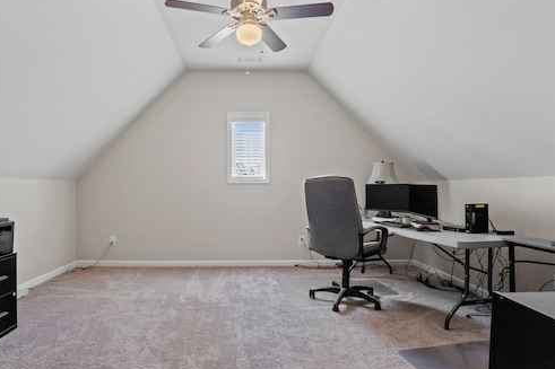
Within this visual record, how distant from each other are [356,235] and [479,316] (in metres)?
1.19

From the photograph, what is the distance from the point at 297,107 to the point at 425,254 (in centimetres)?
256

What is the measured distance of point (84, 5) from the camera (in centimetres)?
238

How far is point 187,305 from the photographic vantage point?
3.07m

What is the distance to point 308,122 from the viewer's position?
4845mm

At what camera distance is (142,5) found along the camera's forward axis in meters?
2.88

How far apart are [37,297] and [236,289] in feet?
6.31

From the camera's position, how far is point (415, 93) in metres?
3.29

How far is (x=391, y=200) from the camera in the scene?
411 centimetres

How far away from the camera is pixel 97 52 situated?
283 cm

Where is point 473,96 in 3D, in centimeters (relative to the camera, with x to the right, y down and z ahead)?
(146, -66, 277)

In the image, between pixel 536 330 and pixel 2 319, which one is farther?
pixel 2 319

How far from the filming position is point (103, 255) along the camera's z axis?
451 cm

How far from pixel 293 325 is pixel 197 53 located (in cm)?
317

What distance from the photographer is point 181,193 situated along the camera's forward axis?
4636 millimetres

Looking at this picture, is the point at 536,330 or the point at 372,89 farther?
the point at 372,89

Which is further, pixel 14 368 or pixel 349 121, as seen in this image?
pixel 349 121

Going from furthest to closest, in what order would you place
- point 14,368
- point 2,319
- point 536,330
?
1. point 2,319
2. point 14,368
3. point 536,330

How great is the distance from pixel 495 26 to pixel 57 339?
136 inches

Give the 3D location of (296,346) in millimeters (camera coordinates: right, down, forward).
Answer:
(123, 1078, 2288)

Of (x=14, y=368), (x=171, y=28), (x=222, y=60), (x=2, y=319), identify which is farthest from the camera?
(x=222, y=60)

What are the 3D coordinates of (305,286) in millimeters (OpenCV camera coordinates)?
(297, 1100, 3764)

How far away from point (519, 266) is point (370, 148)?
2254mm
